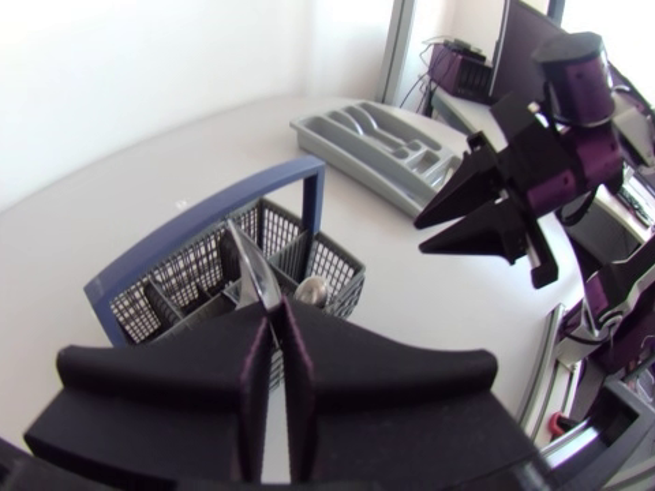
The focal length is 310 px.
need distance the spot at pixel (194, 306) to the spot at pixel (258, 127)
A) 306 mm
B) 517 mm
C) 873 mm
B
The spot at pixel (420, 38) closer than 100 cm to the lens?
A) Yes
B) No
B
